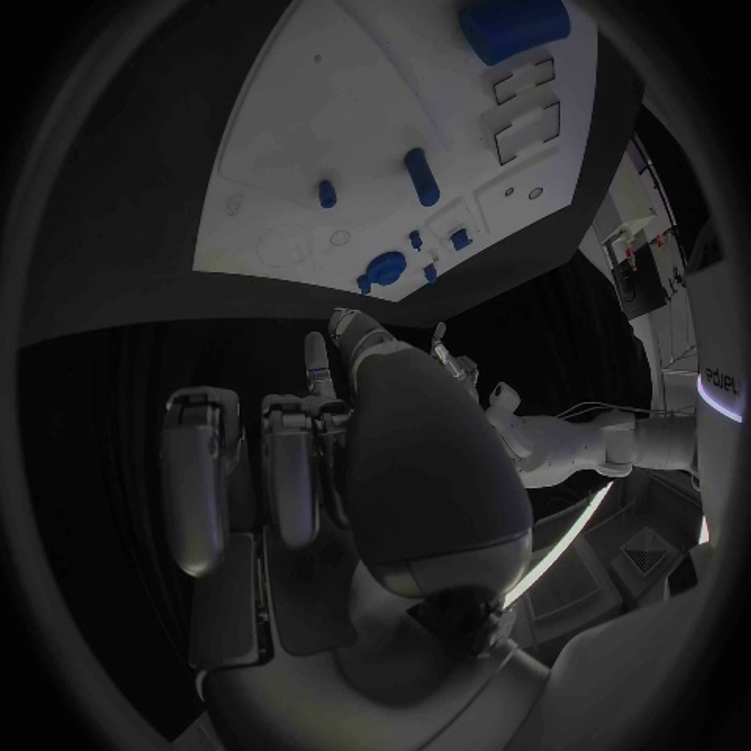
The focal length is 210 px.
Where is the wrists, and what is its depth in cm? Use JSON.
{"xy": [379, 271], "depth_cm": 29.3}
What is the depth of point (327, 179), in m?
0.132
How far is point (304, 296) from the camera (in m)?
0.324
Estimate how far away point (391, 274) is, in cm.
30.2
